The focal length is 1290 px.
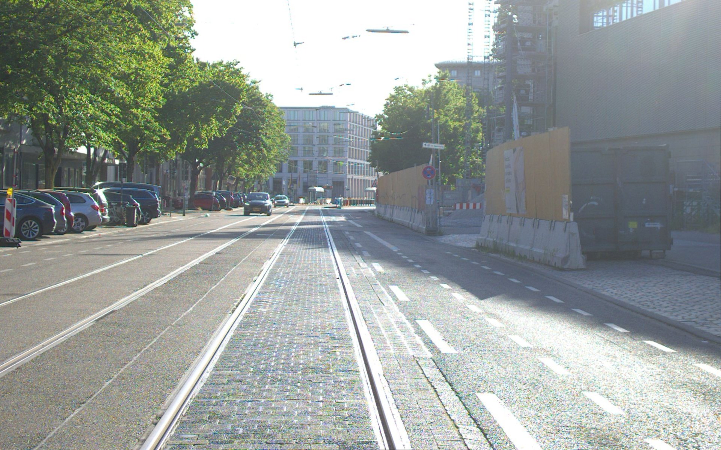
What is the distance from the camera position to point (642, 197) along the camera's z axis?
99.2 feet

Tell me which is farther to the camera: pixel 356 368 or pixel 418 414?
pixel 356 368

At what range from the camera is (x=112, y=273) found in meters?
22.5

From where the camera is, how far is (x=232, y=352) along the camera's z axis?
12.0 metres

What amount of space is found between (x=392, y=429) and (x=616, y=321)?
849cm

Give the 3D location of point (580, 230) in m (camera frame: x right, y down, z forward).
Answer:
(4.68, 0.21, 27.04)

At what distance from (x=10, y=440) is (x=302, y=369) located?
12.2ft

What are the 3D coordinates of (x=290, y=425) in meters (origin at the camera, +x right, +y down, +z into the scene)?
(-0.44, 1.33, 8.35)

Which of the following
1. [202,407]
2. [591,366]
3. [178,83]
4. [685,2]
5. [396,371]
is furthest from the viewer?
[685,2]

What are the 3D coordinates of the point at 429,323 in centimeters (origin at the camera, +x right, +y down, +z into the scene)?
(84, 122, 1525)

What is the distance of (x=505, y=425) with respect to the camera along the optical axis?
861 cm

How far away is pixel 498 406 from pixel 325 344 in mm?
3814

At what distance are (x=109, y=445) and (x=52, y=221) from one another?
105 ft

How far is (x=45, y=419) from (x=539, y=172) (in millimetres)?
24569

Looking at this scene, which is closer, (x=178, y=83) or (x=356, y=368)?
(x=356, y=368)

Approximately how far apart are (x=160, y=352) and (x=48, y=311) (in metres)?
3.95

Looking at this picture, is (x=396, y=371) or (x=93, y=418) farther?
(x=396, y=371)

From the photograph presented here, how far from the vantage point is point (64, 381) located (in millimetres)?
10021

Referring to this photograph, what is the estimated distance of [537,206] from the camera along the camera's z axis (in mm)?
32490

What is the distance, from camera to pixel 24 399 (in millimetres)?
9094

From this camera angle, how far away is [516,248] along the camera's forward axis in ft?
115

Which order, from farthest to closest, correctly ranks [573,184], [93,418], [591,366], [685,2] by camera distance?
[685,2], [573,184], [591,366], [93,418]

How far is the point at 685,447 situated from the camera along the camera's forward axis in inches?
319
